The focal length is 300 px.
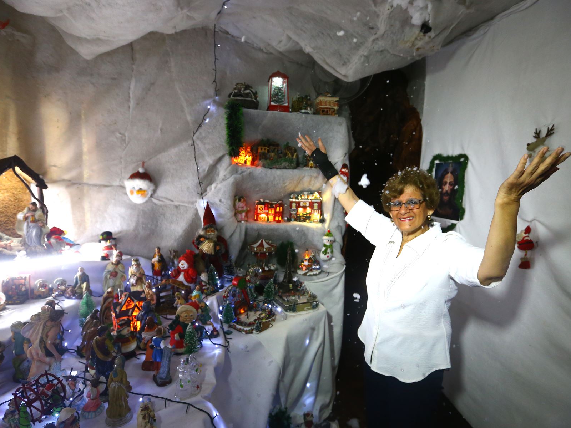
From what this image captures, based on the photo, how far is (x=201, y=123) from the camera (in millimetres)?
3384

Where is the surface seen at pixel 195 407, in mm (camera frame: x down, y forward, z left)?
(1058, 1638, 497)

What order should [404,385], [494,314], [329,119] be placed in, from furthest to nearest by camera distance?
1. [329,119]
2. [494,314]
3. [404,385]

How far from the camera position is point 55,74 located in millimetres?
2822

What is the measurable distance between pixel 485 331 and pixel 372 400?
1.40m

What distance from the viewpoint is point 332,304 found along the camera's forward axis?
3491 millimetres

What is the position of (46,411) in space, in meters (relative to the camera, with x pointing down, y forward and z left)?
(0.98, 1.46, 1.19)

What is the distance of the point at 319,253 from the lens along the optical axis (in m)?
3.68

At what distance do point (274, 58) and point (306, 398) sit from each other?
3847 millimetres

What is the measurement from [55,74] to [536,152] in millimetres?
4073

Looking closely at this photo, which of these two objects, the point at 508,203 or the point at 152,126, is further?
the point at 152,126

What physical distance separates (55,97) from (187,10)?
154 cm

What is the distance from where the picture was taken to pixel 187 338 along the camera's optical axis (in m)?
1.95

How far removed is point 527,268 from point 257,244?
2342 mm

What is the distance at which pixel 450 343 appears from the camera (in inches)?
122

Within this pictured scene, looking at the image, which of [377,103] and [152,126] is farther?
[377,103]

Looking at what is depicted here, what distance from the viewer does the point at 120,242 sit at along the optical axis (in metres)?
3.20

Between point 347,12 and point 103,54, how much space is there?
241 cm

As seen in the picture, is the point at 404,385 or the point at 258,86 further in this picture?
the point at 258,86

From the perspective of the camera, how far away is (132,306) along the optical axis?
2083 mm

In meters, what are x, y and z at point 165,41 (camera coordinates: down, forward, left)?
(-1.87, 3.25, 1.32)

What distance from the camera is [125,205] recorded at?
127 inches

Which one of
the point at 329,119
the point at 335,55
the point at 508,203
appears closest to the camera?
the point at 508,203
